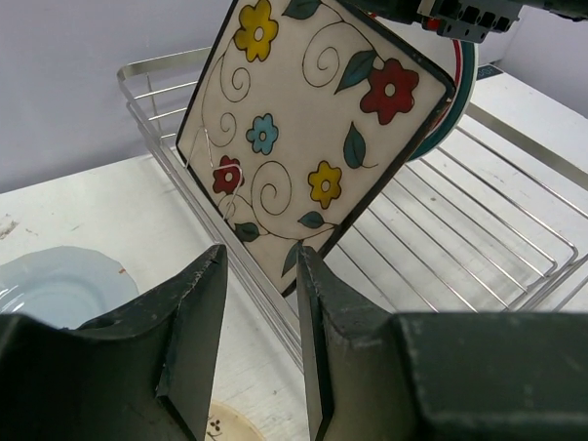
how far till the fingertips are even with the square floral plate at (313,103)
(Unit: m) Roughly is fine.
About 0.16 metres, forward only.

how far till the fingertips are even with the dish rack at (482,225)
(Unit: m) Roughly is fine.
About 0.18 metres, forward only.

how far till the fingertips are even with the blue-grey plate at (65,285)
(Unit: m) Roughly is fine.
About 0.08 metres, forward only.

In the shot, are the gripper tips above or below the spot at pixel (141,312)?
The gripper tips appear above the spot at pixel (141,312) in the shot.

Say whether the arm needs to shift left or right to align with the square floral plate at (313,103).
That's right.

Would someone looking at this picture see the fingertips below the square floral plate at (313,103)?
Yes.

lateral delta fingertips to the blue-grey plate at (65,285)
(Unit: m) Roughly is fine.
Approximately 0.18 metres left.

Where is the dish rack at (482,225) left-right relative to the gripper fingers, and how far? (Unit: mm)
That's 244 millimetres right.

